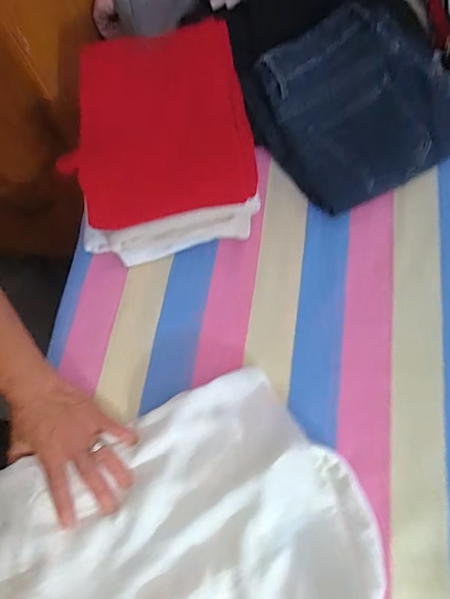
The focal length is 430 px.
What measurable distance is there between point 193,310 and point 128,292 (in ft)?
0.282

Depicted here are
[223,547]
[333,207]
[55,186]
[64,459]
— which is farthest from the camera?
[55,186]

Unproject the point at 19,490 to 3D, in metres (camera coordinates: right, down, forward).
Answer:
(-0.215, 0.200, 0.452)

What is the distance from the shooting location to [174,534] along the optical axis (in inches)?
16.58

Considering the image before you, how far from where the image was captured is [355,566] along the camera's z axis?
0.379 metres

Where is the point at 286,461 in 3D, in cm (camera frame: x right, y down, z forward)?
(6.0, 15.7, 41.0)

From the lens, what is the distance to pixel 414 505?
1.388 ft

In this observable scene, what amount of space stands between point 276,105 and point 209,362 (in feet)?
1.101

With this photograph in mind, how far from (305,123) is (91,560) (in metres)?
0.550

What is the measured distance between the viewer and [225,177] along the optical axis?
509mm

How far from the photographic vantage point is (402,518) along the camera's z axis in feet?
1.384

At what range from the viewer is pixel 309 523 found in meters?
0.402

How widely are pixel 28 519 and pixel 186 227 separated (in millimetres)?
355

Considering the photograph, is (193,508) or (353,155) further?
(353,155)

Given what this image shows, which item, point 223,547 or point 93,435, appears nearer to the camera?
point 223,547

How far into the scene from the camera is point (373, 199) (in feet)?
1.747

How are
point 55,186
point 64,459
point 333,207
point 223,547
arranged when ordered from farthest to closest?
point 55,186 → point 333,207 → point 64,459 → point 223,547

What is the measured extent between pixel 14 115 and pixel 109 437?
48.7cm

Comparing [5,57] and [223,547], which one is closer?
[223,547]

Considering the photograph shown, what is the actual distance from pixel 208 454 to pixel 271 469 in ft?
0.225

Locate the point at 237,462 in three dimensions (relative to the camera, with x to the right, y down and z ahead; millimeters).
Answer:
(13, 163, 427)

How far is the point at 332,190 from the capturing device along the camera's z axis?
533 millimetres

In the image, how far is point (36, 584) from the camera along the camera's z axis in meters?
0.412
